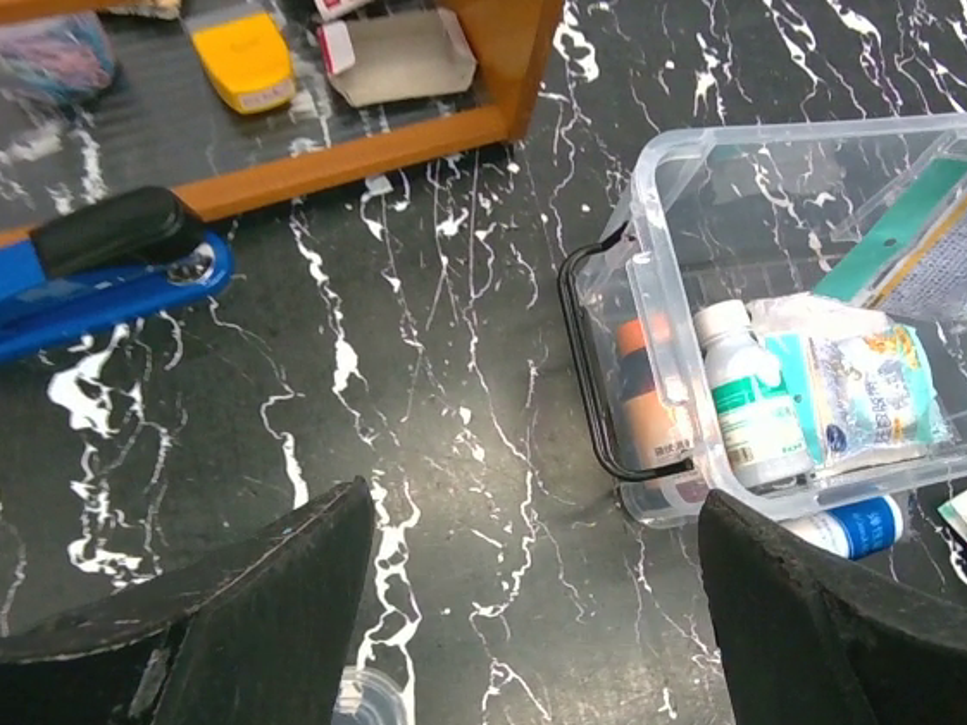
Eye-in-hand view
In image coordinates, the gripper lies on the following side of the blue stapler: right.
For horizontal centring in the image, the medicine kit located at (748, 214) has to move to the left.
